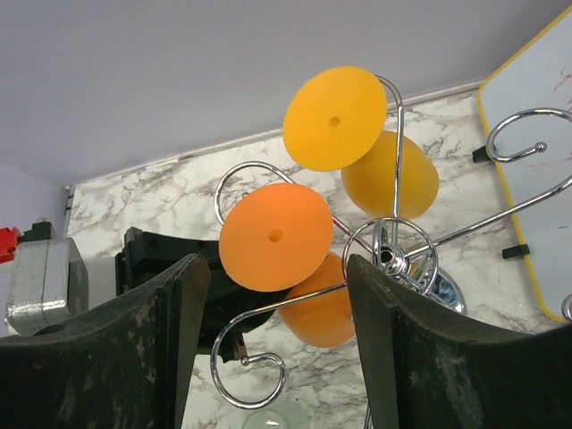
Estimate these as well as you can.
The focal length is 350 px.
Prompt: Under 13 centimetres from my fingertips to the orange foot disc near x=277, y=234?
Response: Yes.

